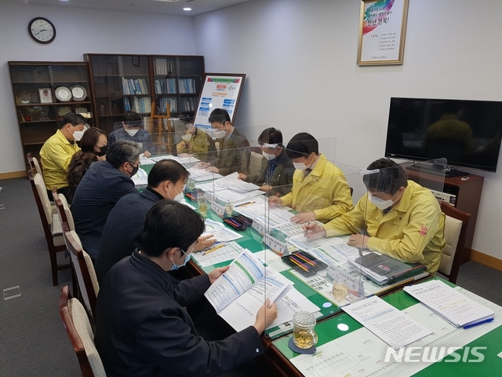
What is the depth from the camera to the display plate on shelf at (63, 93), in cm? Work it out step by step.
Edge pixels: (54, 94), (71, 94)
Physical size across the view ≈ 27.7 cm
Size in the image = 71 - 54 = 17 px
Focal length ≈ 360 px
Distance from the camera = focal length · physical size / size in the image = 360 · 27.7 / 17 = 586.6 cm
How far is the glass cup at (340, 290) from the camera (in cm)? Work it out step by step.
Edge pixels: (340, 282), (340, 301)
Physical size across the view ≈ 7.6 cm
Size in the image = 301 - 282 = 19 px
Distance from the camera = focal length · physical size / size in the image = 360 · 7.6 / 19 = 144.0 cm
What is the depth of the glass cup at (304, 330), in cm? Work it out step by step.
Edge pixels: (303, 311), (305, 349)
Physical size across the view ≈ 13.0 cm
Size in the image = √((305 - 303)² + (349 - 311)²) = 38 px
Distance from the camera = focal length · physical size / size in the image = 360 · 13.0 / 38 = 123.2 cm
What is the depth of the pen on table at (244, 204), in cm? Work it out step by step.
Edge pixels: (235, 206), (255, 202)
Physical size across the view ≈ 15.2 cm
Size in the image = √((255 - 235)² + (206 - 202)²) = 20 px
Distance from the camera = focal length · physical size / size in the image = 360 · 15.2 / 20 = 273.6 cm
